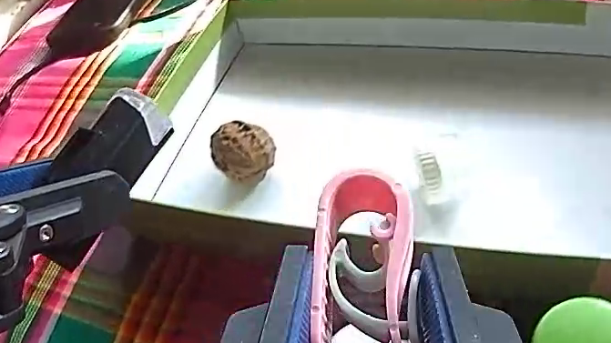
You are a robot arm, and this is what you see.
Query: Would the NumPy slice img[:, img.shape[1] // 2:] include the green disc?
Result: yes
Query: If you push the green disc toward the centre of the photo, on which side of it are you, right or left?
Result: right
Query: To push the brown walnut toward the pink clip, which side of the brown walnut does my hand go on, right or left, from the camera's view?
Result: left
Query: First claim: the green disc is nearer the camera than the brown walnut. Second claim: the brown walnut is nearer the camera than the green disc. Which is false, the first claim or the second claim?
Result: the second claim
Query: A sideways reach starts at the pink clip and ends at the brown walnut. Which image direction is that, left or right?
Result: left
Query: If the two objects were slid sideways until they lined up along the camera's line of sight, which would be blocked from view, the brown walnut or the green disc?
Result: the brown walnut
